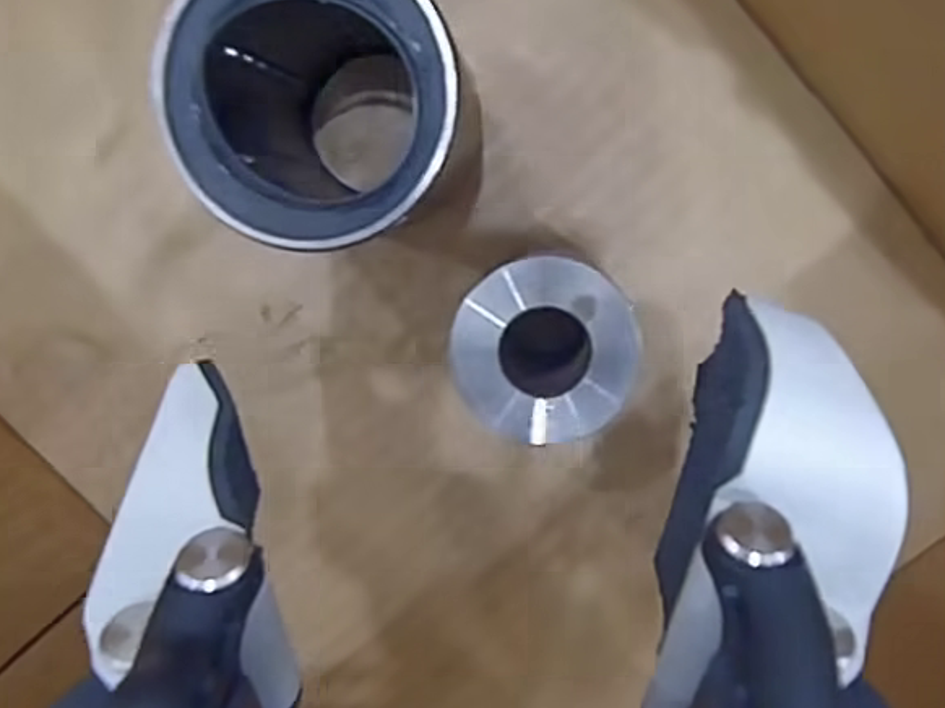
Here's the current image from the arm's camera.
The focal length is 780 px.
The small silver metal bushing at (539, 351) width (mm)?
Around 36 mm, I'd say.
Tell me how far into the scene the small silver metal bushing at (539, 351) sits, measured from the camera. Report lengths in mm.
Depth: 155 mm.
